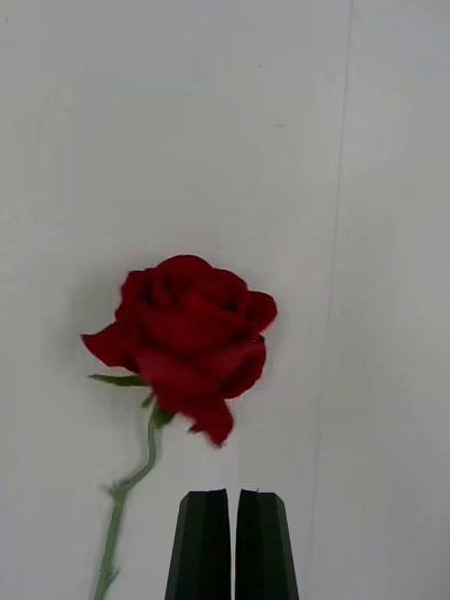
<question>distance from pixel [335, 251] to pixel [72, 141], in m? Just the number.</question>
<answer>0.165</answer>
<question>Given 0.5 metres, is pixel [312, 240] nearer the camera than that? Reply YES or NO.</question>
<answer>YES</answer>
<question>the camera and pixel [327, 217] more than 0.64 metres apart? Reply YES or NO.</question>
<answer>NO</answer>
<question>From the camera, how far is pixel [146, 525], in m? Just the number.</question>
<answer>0.274</answer>
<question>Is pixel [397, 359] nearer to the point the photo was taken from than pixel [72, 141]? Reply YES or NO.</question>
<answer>NO</answer>
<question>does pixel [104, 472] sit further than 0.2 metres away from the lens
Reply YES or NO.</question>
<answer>YES</answer>
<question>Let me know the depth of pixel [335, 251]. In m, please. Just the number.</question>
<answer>0.273</answer>
